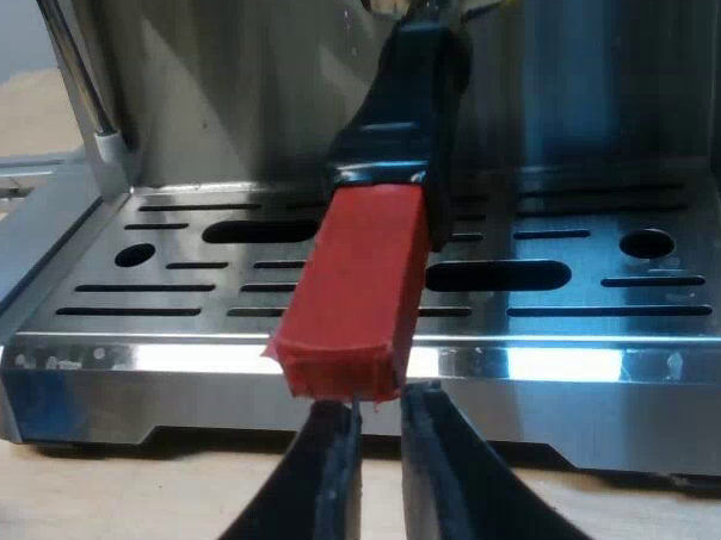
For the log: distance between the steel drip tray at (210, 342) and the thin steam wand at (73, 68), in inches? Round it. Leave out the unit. 6
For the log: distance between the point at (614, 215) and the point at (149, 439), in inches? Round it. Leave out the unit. 9
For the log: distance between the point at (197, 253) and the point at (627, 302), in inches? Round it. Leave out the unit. 7
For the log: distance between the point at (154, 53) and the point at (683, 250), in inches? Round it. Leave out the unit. 10
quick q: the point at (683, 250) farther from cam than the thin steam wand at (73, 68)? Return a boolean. False
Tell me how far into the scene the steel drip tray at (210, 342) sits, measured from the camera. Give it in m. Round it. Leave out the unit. 0.28
